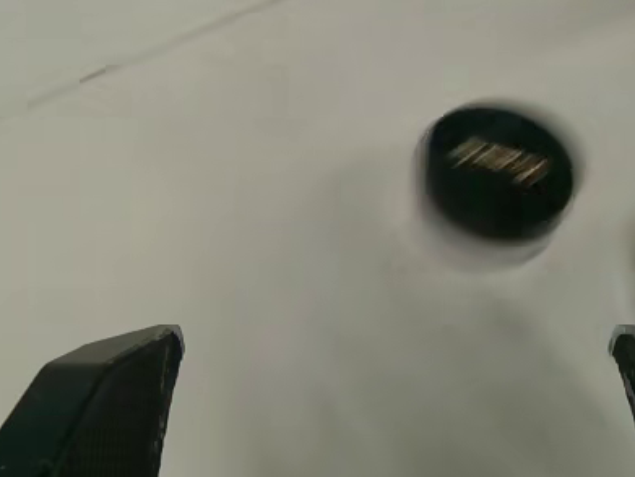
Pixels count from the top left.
The compacts at (x=496, y=172) is at a depth of 208 mm.
Of point (x=104, y=356) and point (x=351, y=364), the lower depth value goes to point (x=104, y=356).
Point (x=520, y=208) is at a depth of 202 mm.
The distance from point (x=387, y=419) to the compacts at (x=496, y=172) is 87 mm.
